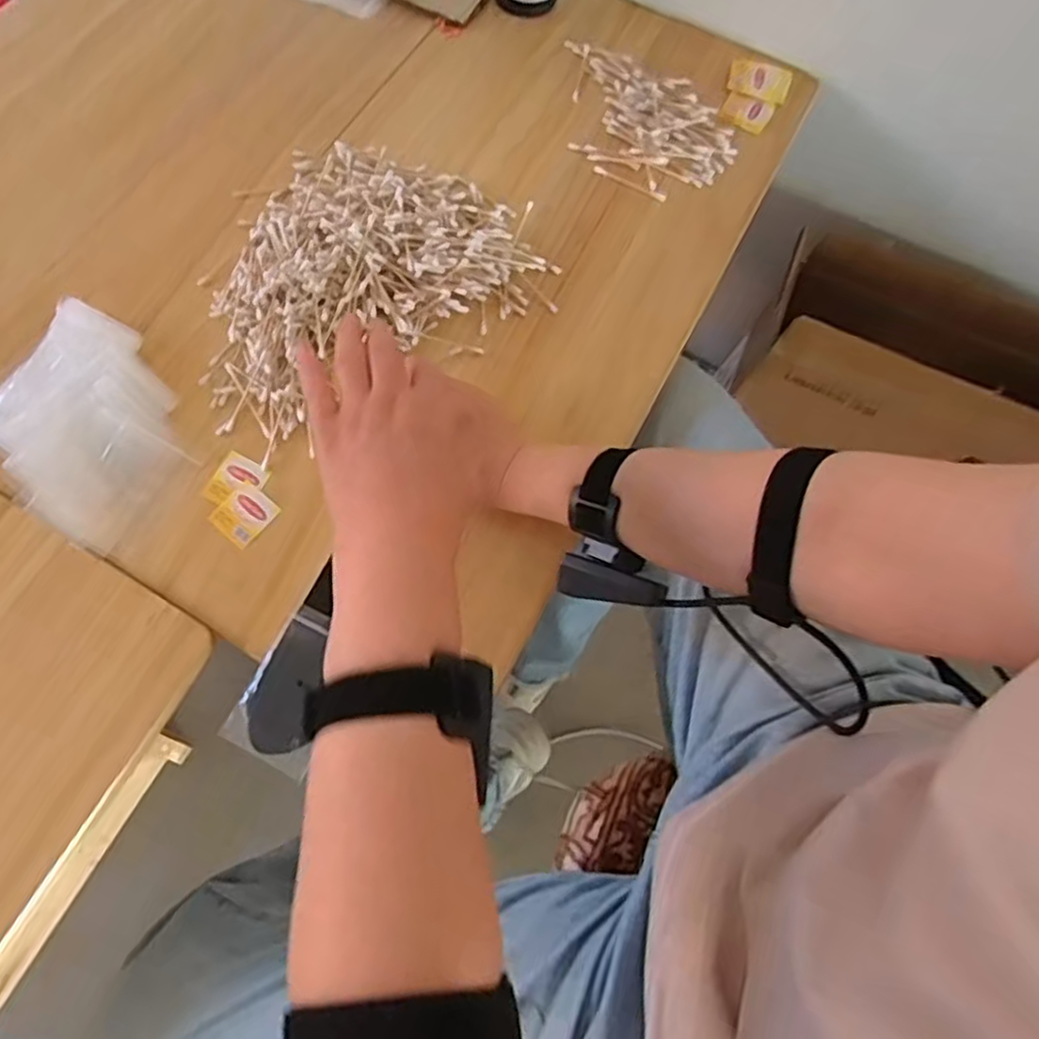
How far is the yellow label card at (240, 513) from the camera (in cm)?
54.8
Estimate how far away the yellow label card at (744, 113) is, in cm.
70.4
